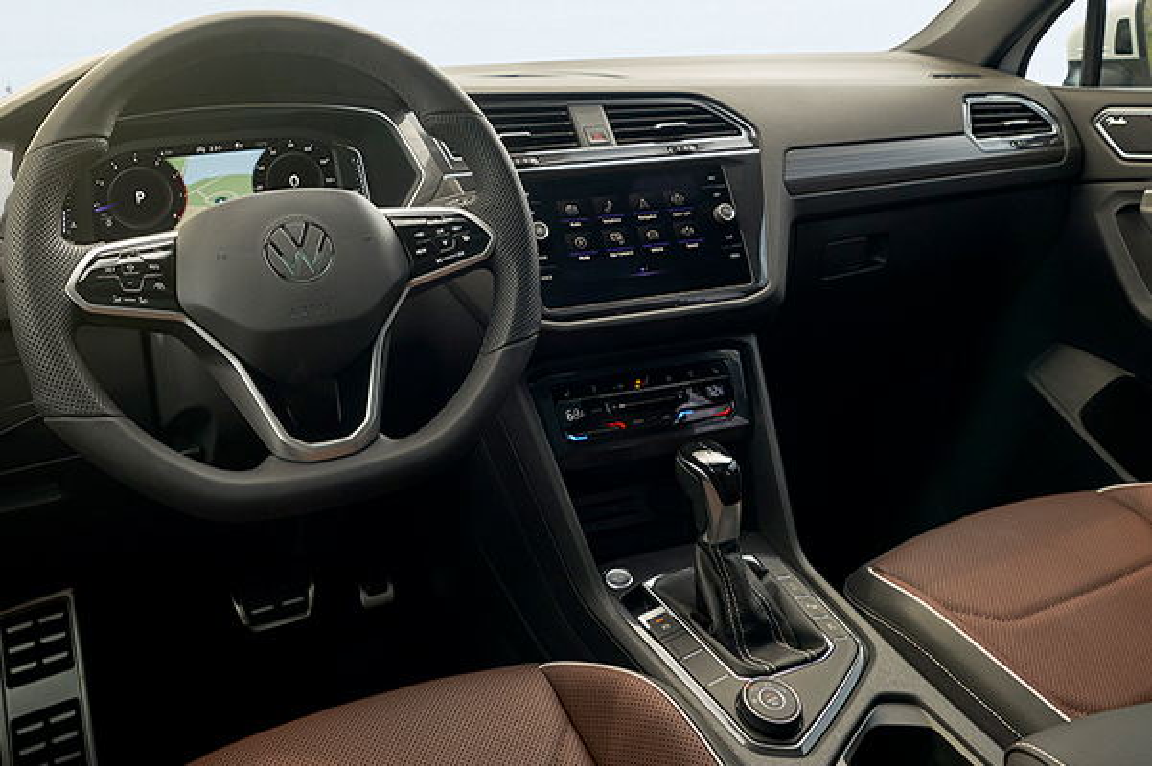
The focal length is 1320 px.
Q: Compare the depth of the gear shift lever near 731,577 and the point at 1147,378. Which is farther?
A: The point at 1147,378.
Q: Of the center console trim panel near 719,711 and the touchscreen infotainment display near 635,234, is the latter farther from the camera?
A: Yep.
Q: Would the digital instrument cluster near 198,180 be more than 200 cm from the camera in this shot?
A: Nope.
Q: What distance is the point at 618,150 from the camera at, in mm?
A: About 1288 mm.
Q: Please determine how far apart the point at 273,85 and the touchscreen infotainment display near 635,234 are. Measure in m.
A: About 0.384 m.
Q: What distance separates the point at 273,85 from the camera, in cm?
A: About 107.8 cm.
